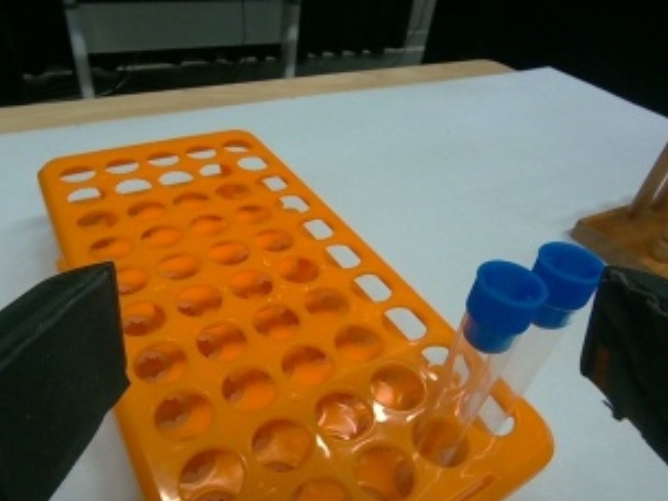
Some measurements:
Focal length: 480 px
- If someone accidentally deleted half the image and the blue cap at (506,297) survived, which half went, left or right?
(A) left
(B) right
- A
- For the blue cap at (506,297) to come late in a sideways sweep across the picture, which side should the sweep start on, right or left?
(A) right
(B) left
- B
